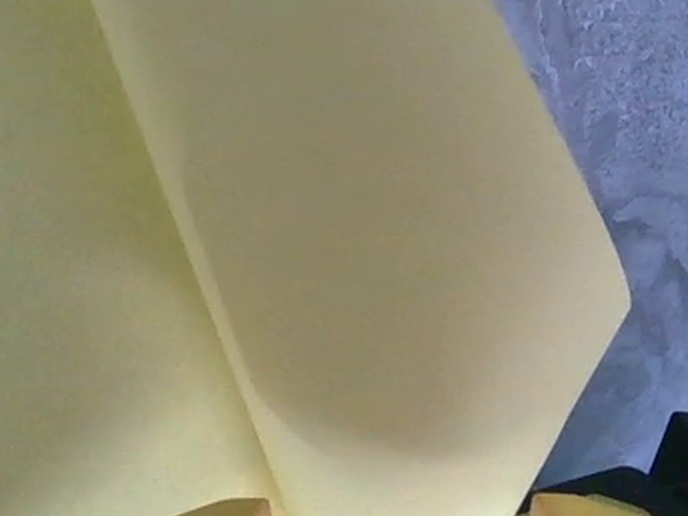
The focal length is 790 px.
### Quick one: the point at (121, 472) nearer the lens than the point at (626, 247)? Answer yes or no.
yes

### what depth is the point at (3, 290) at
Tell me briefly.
That's 9.1cm.

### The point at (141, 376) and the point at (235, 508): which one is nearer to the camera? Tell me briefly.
Looks like the point at (235, 508).

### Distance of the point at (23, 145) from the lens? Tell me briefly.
About 8.8cm from the camera.

